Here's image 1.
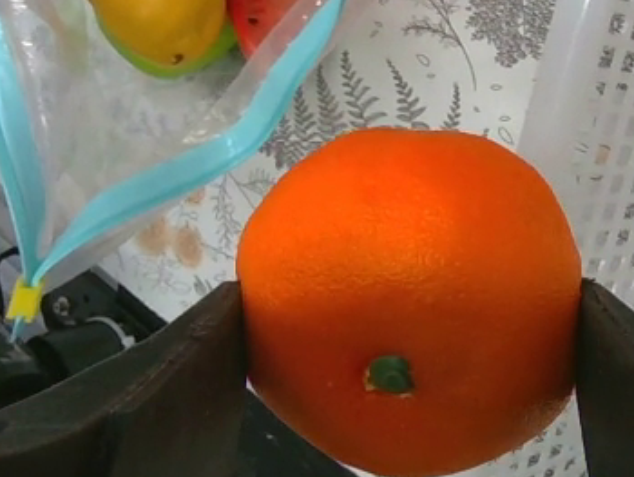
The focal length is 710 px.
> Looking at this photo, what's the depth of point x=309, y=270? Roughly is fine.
5 inches.
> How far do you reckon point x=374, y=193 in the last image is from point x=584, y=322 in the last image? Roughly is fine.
2 inches.
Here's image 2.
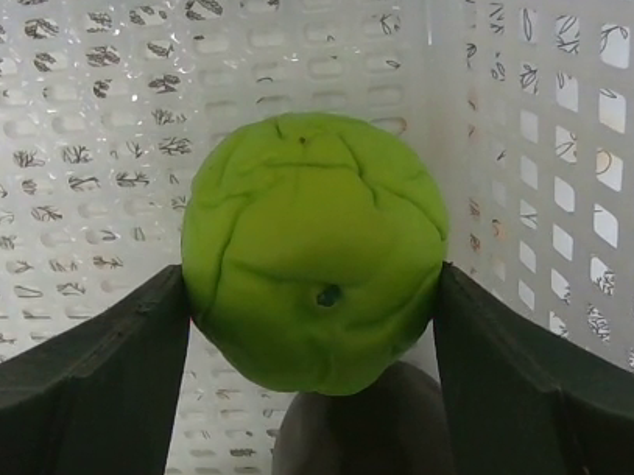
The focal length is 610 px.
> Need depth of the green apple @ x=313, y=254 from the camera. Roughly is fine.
5 inches.
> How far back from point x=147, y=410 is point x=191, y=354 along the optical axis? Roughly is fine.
4 inches.
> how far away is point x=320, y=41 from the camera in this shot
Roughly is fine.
7 inches.
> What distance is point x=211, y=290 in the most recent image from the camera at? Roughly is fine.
5 inches.
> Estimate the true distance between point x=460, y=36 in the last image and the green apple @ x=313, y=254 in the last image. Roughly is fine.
3 inches.
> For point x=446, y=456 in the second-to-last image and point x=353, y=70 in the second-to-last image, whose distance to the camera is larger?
Point x=353, y=70 in the second-to-last image.
